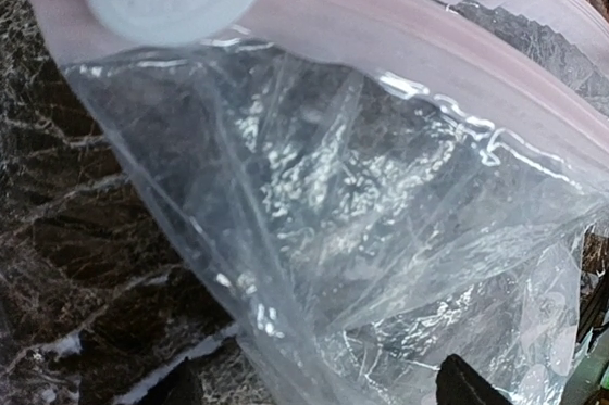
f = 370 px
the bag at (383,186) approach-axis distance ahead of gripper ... 0.050 m
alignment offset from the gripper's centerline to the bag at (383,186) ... Right 0.021 m, up 0.035 m
